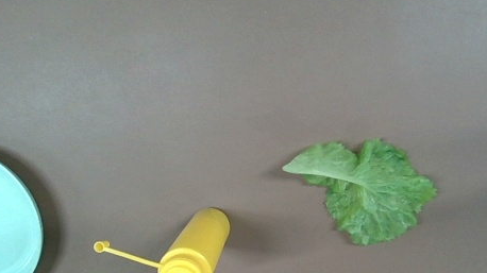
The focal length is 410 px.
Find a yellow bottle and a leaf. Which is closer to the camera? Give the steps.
Yellow bottle: at (186, 267), depth ~ 35.3 cm
Leaf: at (378, 193), depth ~ 46.3 cm
Depths: 35.3 < 46.3
Answer: yellow bottle
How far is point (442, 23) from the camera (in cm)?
43.8
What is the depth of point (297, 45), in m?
0.447
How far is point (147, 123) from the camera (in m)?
0.472
